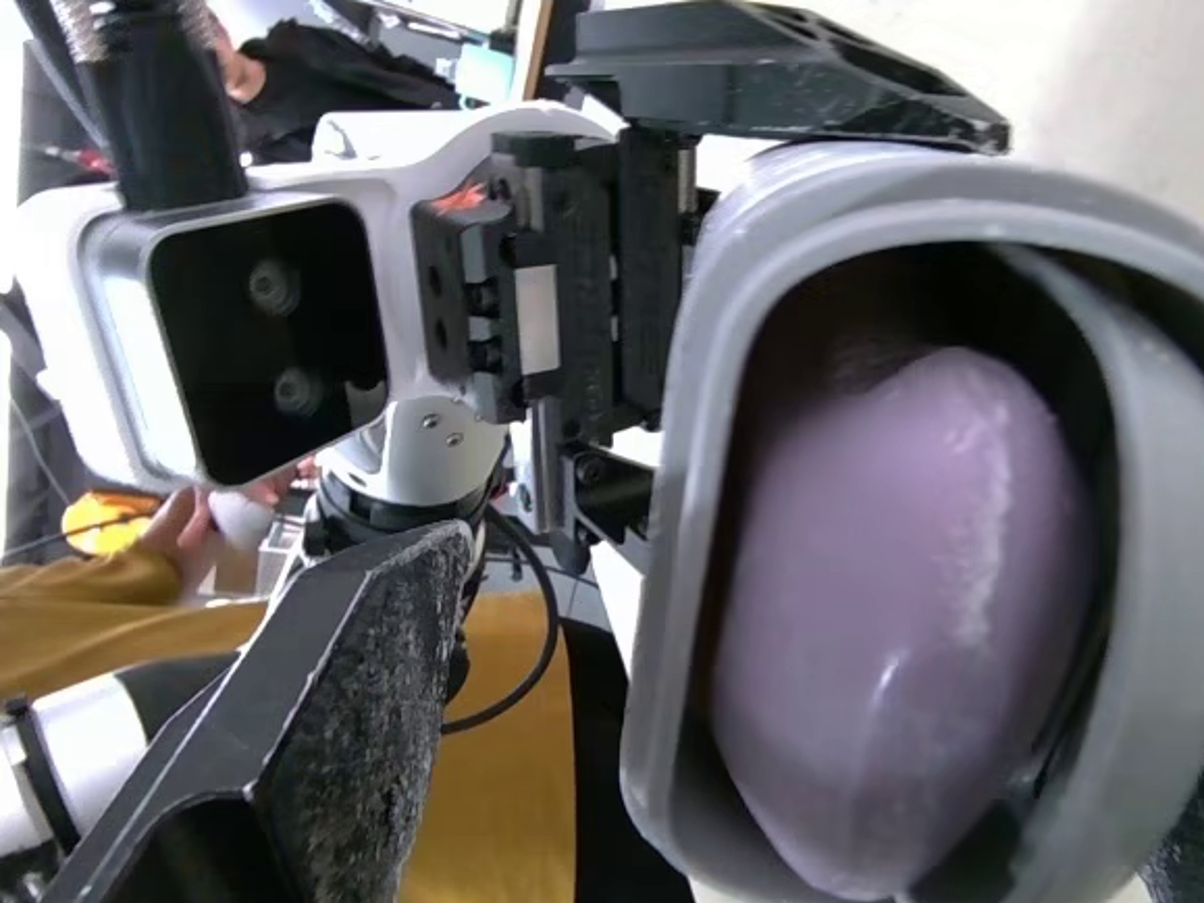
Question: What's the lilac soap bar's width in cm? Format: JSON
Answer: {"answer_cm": 2.5}

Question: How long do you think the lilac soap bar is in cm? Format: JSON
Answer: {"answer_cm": 4.2}

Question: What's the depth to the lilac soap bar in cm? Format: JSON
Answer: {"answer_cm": 5.6}

